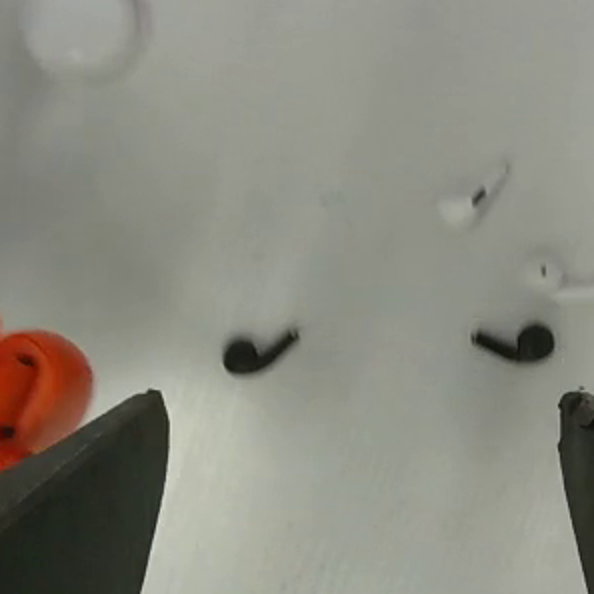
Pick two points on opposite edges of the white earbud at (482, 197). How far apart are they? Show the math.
Real size ≈ 2.8 cm
Edge pixels: (445, 220), (503, 184)
Size in pixels = √((503 − 445)² + (220 − 184)²) = 68 px
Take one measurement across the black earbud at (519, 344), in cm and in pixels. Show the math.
Real size ≈ 2.8 cm
Edge pixels: (486, 350), (555, 339)
Size in pixels = √((555 − 486)² + (350 − 339)²) = 70 px
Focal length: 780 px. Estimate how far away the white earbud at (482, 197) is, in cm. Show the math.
Depth = focal length × real size ÷ size in pixels = 780 × 2.8 ÷ 68 = 32.1 cm
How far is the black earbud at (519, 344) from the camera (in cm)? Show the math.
Depth = focal length × real size ÷ size in pixels = 780 × 2.8 ÷ 70 = 31.2 cm
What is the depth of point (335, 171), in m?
0.33
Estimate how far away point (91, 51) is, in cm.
33.5
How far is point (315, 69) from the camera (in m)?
0.33
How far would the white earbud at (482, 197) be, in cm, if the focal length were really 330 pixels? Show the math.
Depth = focal length × real size ÷ size in pixels = 330 × 2.8 ÷ 68 = 13.6 cm
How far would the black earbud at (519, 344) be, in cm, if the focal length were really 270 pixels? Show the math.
Depth = focal length × real size ÷ size in pixels = 270 × 2.8 ÷ 70 = 10.8 cm
